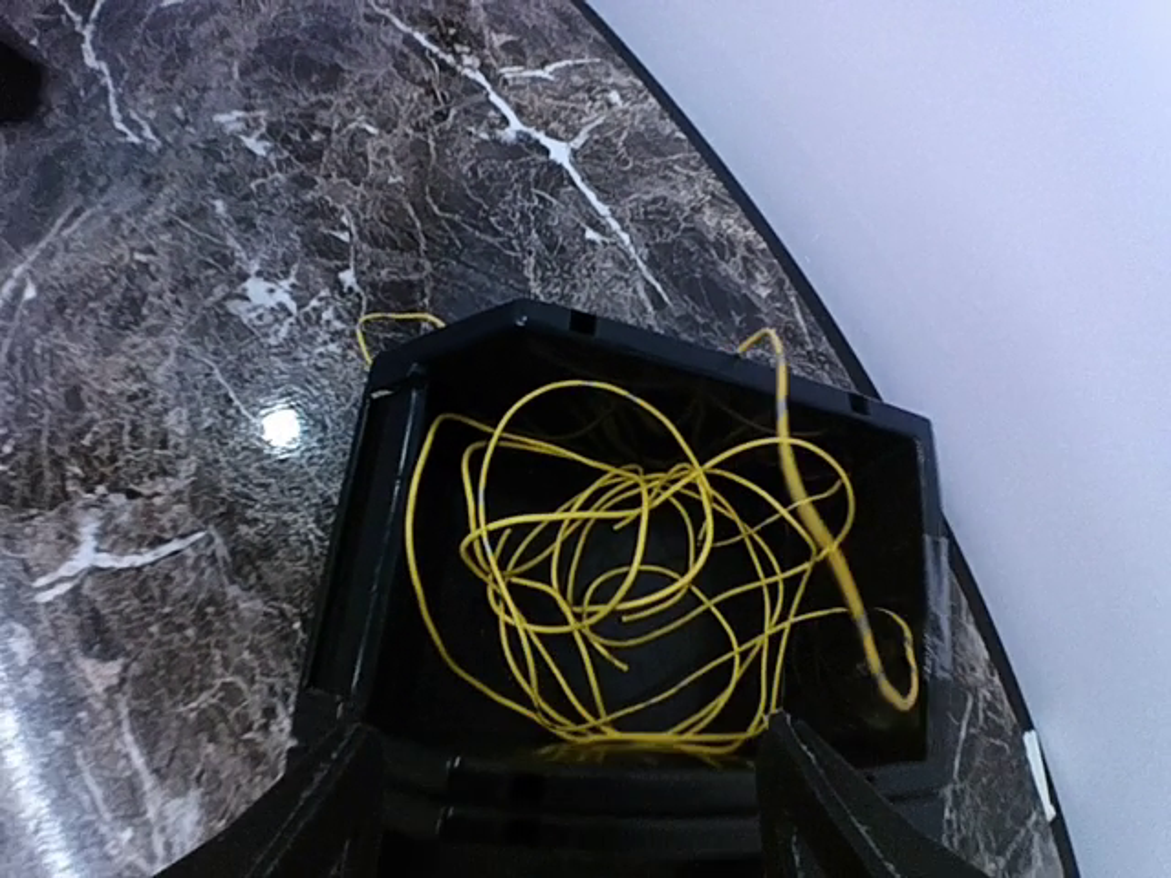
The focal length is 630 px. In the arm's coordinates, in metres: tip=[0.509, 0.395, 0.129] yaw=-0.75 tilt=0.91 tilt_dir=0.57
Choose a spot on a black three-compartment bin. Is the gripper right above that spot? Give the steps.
Black three-compartment bin: at (472, 781)
Spot straight below the gripper: (526, 747)
Error right in the picture ≈ -0.011 m
Error up in the picture ≈ -0.007 m
Picture right, in the arm's axes = (cos(yaw), sin(yaw)) = (cos(-0.75), sin(-0.75)) = (0.732, -0.682)
Picture up, in the arm's axes = (-sin(yaw), cos(yaw)) = (0.682, 0.732)
Move = error right × picture right + error up × picture up = -0.011 × (0.732, -0.682) + (-0.007) × (0.682, 0.732) = (-0.013, 0.002) m
Goal = tip + move = (0.509, 0.395) + (-0.013, 0.002) = (0.496, 0.397) m
Distance to move = √((-0.013)² + 0.002²) = 0.013 m
Lined up (within 0.02 m)? 0.013 < 0.02, so yes
